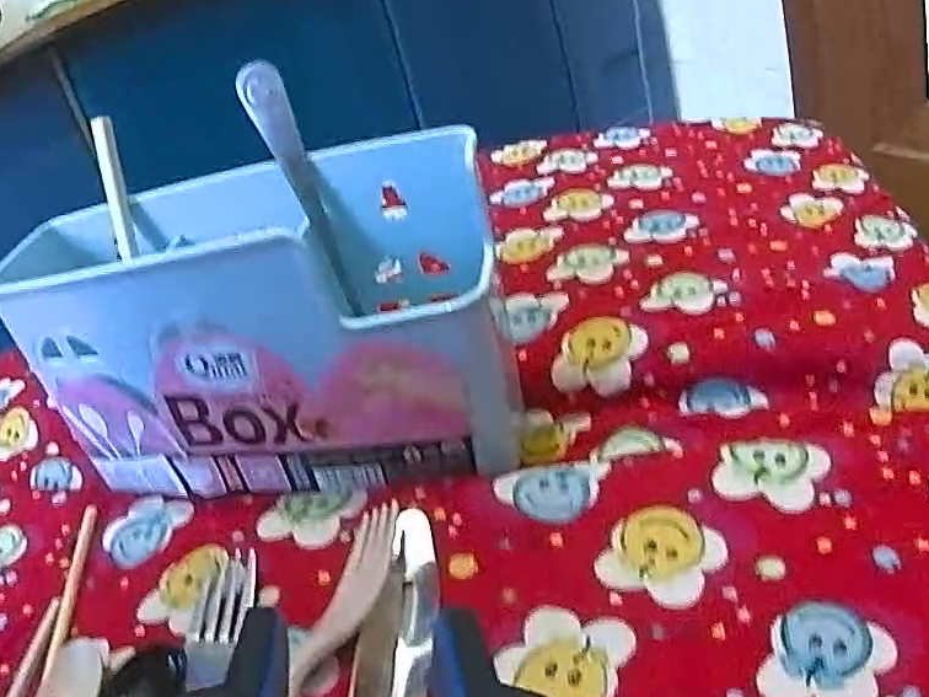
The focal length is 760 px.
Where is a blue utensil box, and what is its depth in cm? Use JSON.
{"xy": [205, 365], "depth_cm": 25.7}
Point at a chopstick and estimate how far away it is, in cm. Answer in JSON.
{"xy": [82, 542], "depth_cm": 30.1}
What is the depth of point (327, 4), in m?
0.891
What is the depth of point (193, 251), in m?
0.224
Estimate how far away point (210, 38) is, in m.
0.814
